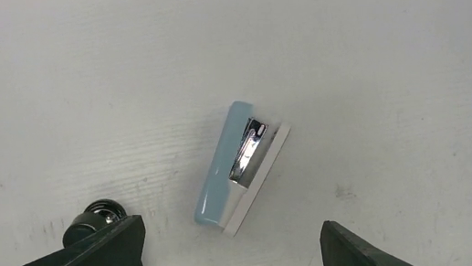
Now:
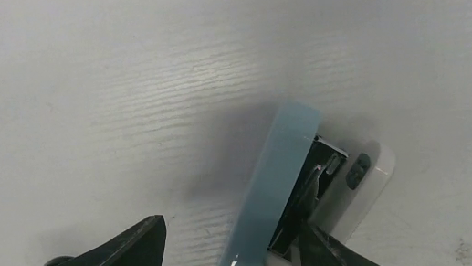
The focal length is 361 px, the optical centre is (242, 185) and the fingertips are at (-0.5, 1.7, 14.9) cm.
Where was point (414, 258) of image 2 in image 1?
[313, 195]
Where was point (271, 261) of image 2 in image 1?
[232, 183]
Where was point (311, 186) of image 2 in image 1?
[248, 142]
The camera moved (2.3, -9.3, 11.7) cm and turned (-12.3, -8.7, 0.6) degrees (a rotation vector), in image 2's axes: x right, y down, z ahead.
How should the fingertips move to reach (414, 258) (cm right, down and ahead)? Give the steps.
In image 1: (313, 195)
Lens distortion: small
Corrected for the turn = (313, 195) rotated by (12.3, 8.7, -0.6) degrees = (374, 114)
Shift in y = 114 - 258 = -144 px
Pixels from centre = 114 - 185 = -71 px
Depth = (focal length * move down - pixels from centre * move ahead) / shift = (361 * (-9.3) - (-71) * 11.7) / (-144) = (-3357.3 - (-830.7)) / (-144) = -2526.6 / (-144) = 17.5 cm
Right of the camera = (x - centre x) * depth / focal length = (414 - 242) * 17.5 / 361 = 8.3 cm
Down from the camera = (y - centre y) * depth / focal length = (258 - 185) * 17.5 / 361 = 3.5 cm
Offset = (right, down, depth) - fingertips = (8.3, 3.5, 17.5) - (-0.5, 1.7, 14.9) = (8.8, 1.8, 2.6) cm
Would closing now pinch that exact spot? no
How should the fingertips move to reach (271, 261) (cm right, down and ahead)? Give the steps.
In image 1: (232, 183)
Lens distortion: small
Corrected for the turn = (232, 183) rotated by (12.3, 8.7, -0.6) degrees = (287, 104)
Shift in y = 104 - 261 = -157 px
Pixels from centre = 104 - 185 = -81 px
Depth = (focal length * move down - pixels from centre * move ahead) / shift = (361 * (-9.3) - (-81) * 11.7) / (-157) = (-3357.3 - (-947.7)) / (-157) = -2409.6 / (-157) = 15.3 cm
Right of the camera = (x - centre x) * depth / focal length = (271 - 242) * 15.3 / 361 = 1.2 cm
Down from the camera = (y - centre y) * depth / focal length = (261 - 185) * 15.3 / 361 = 3.2 cm
Offset = (right, down, depth) - fingertips = (1.2, 3.2, 15.3) - (-0.5, 1.7, 14.9) = (1.7, 1.5, 0.4) cm
Would closing now pinch that exact spot? maybe
